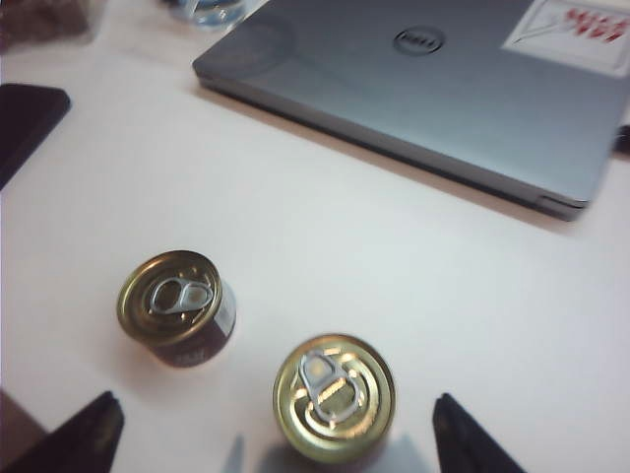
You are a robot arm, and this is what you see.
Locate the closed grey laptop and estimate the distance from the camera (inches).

x=442, y=88, 12.8 inches

